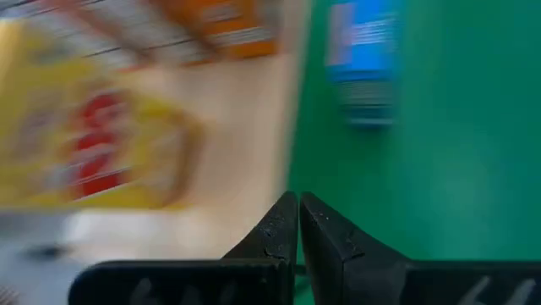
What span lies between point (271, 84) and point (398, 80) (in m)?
0.184

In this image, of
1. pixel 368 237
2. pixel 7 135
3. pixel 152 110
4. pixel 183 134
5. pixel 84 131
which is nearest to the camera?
pixel 368 237

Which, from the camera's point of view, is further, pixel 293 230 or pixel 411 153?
pixel 411 153

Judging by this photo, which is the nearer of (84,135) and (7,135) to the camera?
(7,135)

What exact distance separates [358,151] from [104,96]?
0.249m

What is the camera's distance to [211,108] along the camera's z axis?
0.211 meters

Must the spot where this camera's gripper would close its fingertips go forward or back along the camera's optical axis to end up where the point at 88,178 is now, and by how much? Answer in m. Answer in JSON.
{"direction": "forward", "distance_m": 0.027}

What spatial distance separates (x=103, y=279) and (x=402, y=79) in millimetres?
334

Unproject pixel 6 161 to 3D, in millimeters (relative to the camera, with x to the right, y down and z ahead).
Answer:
(-105, 2, 107)

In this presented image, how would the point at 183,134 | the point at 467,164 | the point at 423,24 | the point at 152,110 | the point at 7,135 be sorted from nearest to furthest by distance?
1. the point at 7,135
2. the point at 152,110
3. the point at 183,134
4. the point at 467,164
5. the point at 423,24

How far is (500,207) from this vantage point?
0.246 m

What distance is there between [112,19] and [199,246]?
159 mm

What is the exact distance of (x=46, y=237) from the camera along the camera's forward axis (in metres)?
0.248

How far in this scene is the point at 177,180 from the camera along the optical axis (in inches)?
7.53

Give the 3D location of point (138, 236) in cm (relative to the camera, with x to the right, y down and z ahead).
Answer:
(-10.5, 6.3, 21.1)

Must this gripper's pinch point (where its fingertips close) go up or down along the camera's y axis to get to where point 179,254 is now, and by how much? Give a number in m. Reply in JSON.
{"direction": "down", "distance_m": 0.051}

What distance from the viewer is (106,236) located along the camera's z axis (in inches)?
8.83

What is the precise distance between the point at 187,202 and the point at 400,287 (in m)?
0.182

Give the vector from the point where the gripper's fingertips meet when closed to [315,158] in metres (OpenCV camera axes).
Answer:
(0.040, -0.015, 0.215)

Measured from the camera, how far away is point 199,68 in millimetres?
225

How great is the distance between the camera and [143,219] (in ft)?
0.699

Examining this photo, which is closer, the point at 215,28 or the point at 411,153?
the point at 215,28

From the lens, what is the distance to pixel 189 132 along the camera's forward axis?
7.78 inches

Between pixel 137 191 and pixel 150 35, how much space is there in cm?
10.7

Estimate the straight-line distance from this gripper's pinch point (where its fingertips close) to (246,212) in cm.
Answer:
7.8

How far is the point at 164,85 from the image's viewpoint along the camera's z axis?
0.237 meters

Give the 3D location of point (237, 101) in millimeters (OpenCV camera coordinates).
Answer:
(-27, -40, 203)
